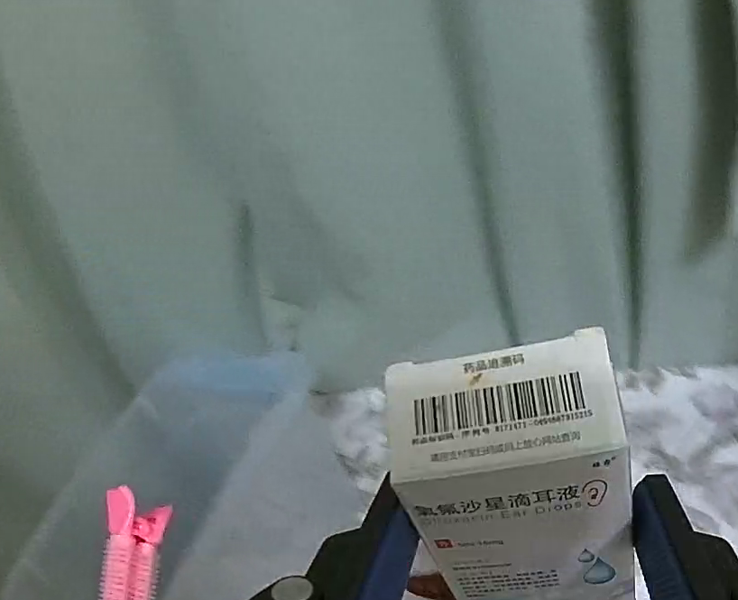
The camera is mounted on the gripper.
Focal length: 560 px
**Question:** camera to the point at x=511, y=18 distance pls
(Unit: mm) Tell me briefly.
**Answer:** The depth is 334 millimetres.

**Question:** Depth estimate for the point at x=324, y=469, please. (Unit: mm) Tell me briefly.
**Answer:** The point at x=324, y=469 sits about 453 millimetres away.

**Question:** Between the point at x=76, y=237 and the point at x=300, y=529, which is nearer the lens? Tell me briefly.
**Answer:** The point at x=300, y=529 is nearer the lens.

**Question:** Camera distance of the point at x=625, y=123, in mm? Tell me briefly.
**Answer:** Approximately 368 millimetres.

